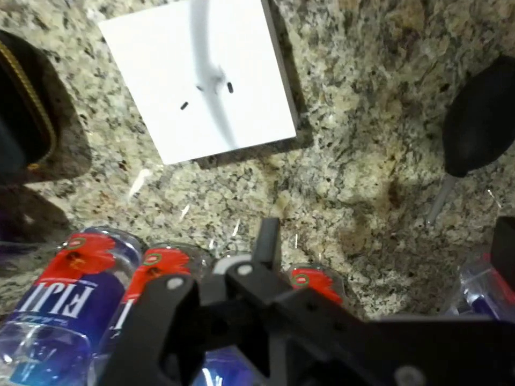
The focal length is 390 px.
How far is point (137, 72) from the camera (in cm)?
25.3
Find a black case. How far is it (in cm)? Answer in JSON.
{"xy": [1, 107], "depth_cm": 25.7}
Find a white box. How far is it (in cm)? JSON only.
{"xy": [200, 80], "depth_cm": 25.6}
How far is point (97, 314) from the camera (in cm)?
29.5
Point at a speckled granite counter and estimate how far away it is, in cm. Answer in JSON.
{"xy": [357, 123], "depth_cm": 32.3}
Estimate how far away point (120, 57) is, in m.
0.25
